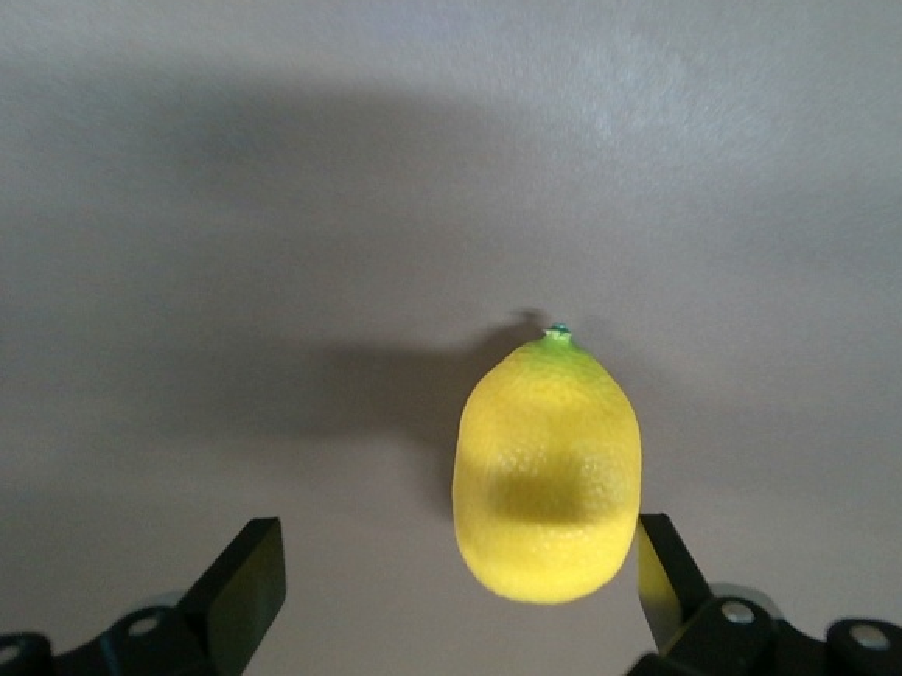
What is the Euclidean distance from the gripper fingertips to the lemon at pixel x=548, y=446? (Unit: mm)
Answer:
I'd put it at 33 mm.
